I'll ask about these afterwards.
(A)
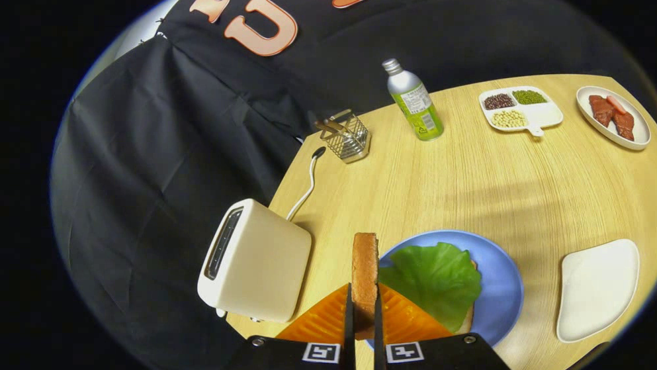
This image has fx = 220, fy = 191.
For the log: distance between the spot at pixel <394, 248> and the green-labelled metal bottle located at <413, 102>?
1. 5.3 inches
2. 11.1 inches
2
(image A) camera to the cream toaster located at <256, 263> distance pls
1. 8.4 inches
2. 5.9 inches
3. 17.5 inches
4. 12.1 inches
4
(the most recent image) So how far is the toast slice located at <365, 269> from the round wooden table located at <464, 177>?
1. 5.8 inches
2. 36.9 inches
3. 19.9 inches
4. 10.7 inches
4
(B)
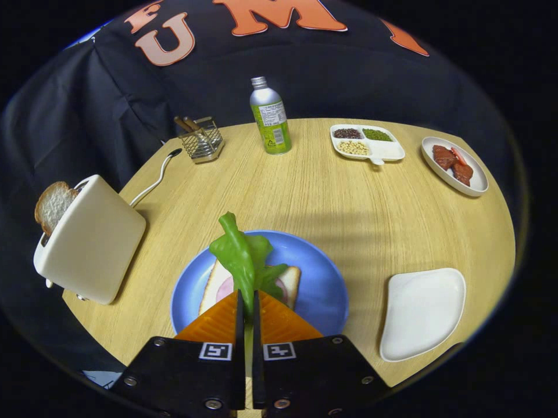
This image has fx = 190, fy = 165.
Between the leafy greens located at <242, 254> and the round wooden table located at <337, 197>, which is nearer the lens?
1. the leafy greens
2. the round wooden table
1
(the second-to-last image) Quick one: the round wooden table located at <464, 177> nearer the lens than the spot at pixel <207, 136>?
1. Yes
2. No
1
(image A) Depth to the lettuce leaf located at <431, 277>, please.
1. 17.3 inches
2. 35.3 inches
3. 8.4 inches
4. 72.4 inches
3
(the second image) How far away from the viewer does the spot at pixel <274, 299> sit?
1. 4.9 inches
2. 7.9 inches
1
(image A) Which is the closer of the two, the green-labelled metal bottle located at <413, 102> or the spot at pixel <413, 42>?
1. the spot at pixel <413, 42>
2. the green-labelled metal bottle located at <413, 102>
2
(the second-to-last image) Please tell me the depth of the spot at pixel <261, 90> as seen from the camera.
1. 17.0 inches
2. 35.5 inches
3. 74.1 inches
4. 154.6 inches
2
